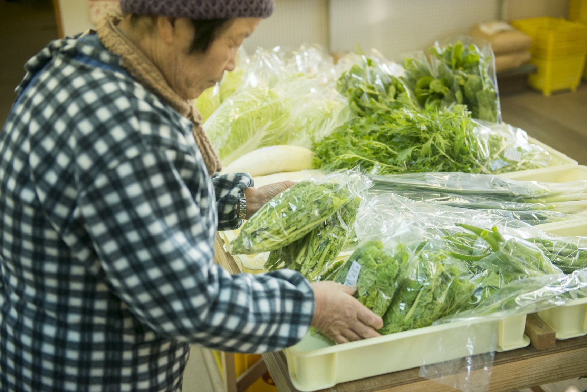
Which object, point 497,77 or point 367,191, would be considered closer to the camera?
point 367,191

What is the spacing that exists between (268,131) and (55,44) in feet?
5.14

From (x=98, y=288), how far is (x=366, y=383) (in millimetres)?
592

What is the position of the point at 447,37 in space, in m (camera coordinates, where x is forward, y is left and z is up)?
(5.11, -1.63, 1.68)

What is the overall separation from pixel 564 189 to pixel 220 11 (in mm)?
1447

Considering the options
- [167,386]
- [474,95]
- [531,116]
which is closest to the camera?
[167,386]

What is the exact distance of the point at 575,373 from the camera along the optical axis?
1.15 metres

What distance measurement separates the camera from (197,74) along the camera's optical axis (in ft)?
2.77

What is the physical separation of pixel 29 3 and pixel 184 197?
45.3 feet

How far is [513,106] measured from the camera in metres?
4.39

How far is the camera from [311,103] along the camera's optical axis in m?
2.46

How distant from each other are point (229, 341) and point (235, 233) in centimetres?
75

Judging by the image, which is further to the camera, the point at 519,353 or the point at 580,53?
the point at 580,53

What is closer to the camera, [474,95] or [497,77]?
[474,95]

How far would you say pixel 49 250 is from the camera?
31.8 inches

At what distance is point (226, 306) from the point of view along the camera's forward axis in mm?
816

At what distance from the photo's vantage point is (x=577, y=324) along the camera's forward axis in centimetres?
114

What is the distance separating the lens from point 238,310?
0.82 m

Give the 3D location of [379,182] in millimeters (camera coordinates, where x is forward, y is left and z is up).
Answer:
(1662, -297, 46)

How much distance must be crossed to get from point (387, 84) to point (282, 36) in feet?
8.74

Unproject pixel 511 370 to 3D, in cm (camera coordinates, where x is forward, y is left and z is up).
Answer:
(110, -50, -40)

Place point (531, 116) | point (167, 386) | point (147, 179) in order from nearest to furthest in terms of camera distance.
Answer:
point (147, 179) < point (167, 386) < point (531, 116)

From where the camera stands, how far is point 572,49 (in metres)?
4.51
